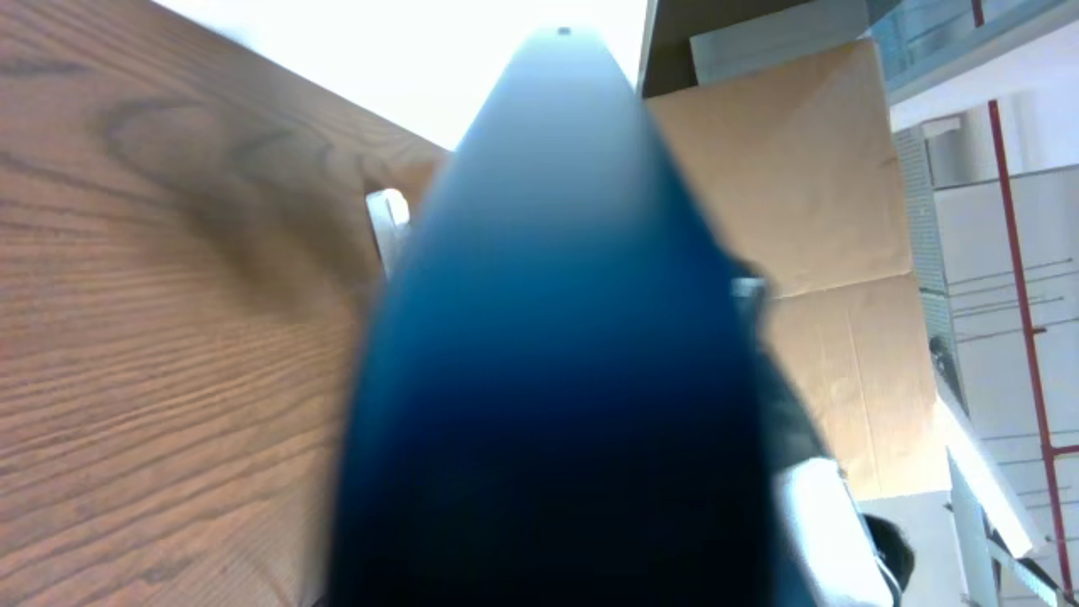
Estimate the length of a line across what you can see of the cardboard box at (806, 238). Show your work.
Physical size ≈ 79.6 cm
Opposite edges: (761, 74), (879, 496)
Size in the image = sqrt((879 - 761)^2 + (496 - 74)^2) = 438 px
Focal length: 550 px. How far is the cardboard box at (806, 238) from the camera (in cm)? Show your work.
Distance from the camera = focal length * physical size / size in the image = 550 * 79.6 / 438 = 100.0 cm
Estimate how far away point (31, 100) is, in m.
0.276
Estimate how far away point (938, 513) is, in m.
3.183
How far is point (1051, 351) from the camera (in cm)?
273.4
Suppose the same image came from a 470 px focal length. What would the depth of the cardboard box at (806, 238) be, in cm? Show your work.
Distance from the camera = focal length * physical size / size in the image = 470 * 79.6 / 438 = 85.4 cm
